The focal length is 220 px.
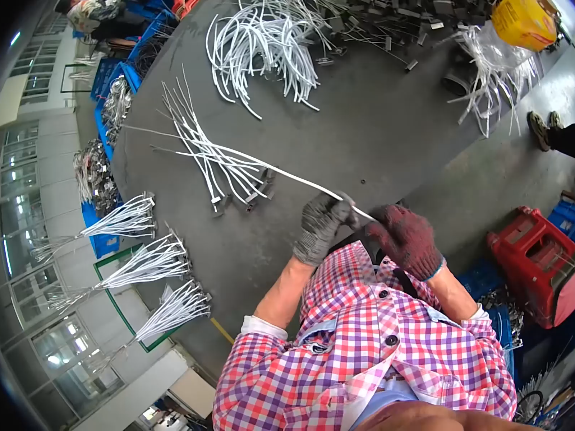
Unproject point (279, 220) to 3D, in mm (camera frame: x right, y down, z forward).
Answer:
(-19, 13, 563)

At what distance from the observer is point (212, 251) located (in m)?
0.682

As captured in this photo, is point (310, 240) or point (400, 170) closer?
point (310, 240)

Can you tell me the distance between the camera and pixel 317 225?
1.073 feet

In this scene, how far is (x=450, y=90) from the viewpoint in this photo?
31.2 cm

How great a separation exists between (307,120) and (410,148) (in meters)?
0.236

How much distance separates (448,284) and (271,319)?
0.999 ft

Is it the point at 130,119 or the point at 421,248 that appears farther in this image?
the point at 130,119

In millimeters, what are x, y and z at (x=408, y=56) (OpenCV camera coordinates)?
(246, -335, 320)

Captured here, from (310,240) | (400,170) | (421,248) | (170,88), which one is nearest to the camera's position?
(421,248)

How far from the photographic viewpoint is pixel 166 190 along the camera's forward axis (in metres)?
0.713

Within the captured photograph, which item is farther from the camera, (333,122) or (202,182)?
(202,182)

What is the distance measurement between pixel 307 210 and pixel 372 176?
0.637 feet

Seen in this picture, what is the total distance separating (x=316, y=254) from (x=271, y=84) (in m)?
0.412

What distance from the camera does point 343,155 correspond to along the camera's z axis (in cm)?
46.1

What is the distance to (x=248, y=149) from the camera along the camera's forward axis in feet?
1.805

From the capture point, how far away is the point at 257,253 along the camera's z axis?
0.618m

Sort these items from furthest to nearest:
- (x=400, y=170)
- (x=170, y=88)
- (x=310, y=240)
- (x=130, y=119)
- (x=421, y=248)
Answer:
(x=130, y=119), (x=170, y=88), (x=400, y=170), (x=310, y=240), (x=421, y=248)

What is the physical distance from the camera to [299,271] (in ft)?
1.166

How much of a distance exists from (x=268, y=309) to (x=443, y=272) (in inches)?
11.72

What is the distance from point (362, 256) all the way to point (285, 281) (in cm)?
18.5

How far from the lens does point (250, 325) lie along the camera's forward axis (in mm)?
358

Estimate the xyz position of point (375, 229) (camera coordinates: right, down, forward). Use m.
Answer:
(0.126, 0.020, 0.300)
